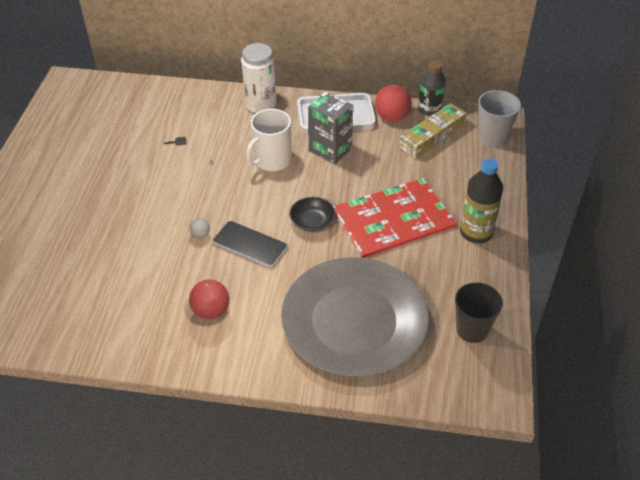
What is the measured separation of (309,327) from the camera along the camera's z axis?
148.5 centimetres

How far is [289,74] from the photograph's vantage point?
2250mm

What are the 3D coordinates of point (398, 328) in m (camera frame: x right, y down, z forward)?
(0.142, 0.160, 1.483)

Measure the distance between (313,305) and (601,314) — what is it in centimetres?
67.0

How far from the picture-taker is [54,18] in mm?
3755

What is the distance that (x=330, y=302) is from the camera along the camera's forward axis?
60.05 inches

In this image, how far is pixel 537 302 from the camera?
2652mm

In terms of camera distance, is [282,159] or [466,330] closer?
[466,330]

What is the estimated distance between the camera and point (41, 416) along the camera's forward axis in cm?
238.2

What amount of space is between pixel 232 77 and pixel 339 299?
985 mm

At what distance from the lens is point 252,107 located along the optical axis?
188.3 cm

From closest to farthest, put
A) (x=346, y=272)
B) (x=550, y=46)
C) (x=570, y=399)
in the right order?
(x=346, y=272) < (x=570, y=399) < (x=550, y=46)

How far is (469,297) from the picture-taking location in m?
1.468

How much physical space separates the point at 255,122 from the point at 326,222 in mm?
277

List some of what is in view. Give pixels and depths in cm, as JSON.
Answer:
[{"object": "ball", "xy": [200, 228], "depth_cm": 161.1}, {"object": "box", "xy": [432, 131], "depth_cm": 179.7}]

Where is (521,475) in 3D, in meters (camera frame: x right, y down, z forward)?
(0.554, 0.648, 2.254)

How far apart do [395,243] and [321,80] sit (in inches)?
31.04

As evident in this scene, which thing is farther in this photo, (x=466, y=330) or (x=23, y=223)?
(x=23, y=223)
